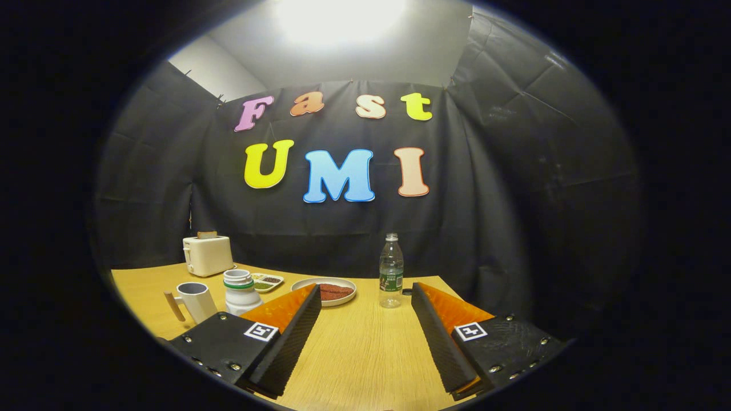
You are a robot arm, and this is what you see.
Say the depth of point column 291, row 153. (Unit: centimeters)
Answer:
About 90.2 centimeters.
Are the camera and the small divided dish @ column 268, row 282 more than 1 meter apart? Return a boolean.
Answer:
False
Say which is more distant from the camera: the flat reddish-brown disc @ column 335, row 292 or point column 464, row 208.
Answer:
Point column 464, row 208.
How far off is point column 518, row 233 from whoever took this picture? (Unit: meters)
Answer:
About 0.618 meters.
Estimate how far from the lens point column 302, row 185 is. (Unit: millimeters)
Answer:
About 888 millimeters.
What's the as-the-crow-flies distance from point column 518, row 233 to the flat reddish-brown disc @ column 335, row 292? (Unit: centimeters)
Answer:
About 77.1 centimeters.
